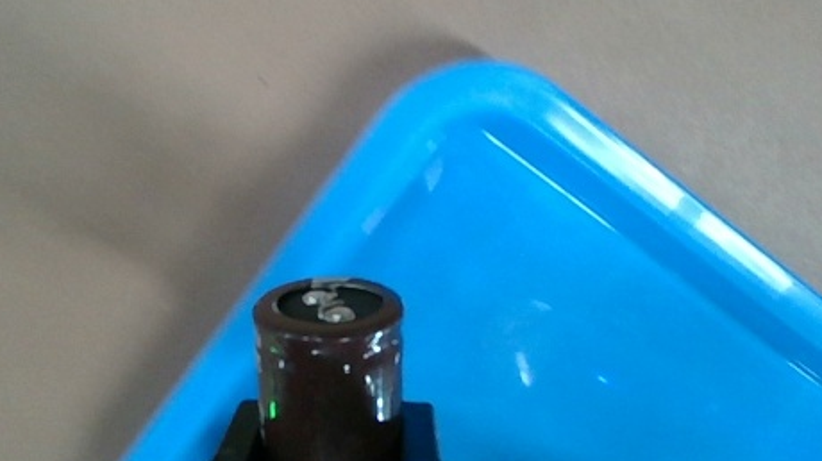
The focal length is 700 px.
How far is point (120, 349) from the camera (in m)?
0.256
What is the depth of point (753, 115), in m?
0.237
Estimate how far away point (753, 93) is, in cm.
23.5
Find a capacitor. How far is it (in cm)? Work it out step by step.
Pixel: (327, 429)
Endpoints: (263, 443), (402, 441)
Size in the image = sqrt((402 - 263)**2 + (443 - 441)**2) = 139 px
Real size ~ 2.9 cm
Distance from the camera = focal length * real size / size in the image = 700 * 2.9 / 139 = 14.6 cm
